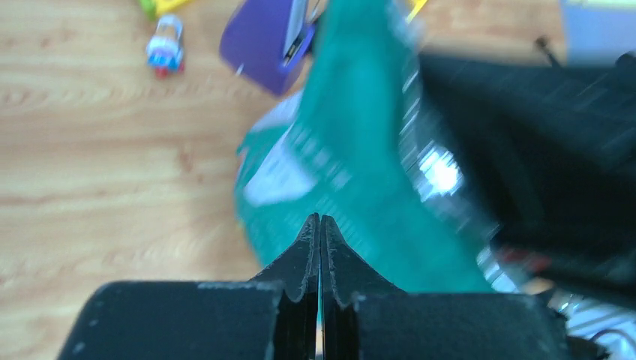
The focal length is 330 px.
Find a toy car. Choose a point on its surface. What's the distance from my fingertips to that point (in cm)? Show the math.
Where the fingertips would meet: pixel (320, 221), depth ≈ 14.9 cm
Toy car: pixel (164, 49), depth ≈ 39.6 cm
Ahead = object depth - fingertip depth = 39.6 - 14.9 = 24.7 cm
Right of the fingertips ≈ -19.5 cm
Down from the fingertips ≈ -18.3 cm
Total distance = √(ahead² + right² + down²) = √(24.7² + (-19.5)² + (-18.3)²) = 36.4 cm
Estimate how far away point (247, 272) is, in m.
0.434
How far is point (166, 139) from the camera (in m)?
0.418
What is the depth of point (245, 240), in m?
0.438
